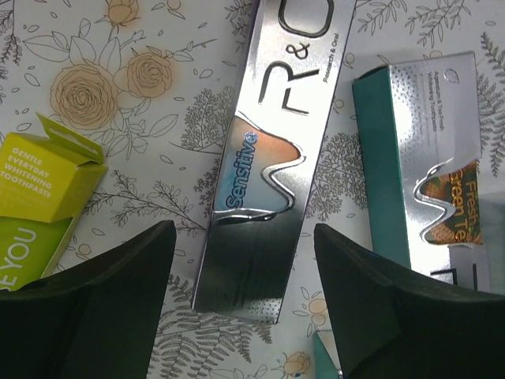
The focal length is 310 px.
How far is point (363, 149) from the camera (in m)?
0.194
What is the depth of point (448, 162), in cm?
16.0
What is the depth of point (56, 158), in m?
0.154
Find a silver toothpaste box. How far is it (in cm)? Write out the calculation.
Pixel: (298, 37)
Opposite edges: (226, 144), (316, 164)
Size in the image = sqrt((316 - 226)^2 + (164 - 144)^2) = 92 px
True size ≈ 4.7 cm
Distance = focal length * true size / size in the image = 310 * 4.7 / 92 = 15.8 cm
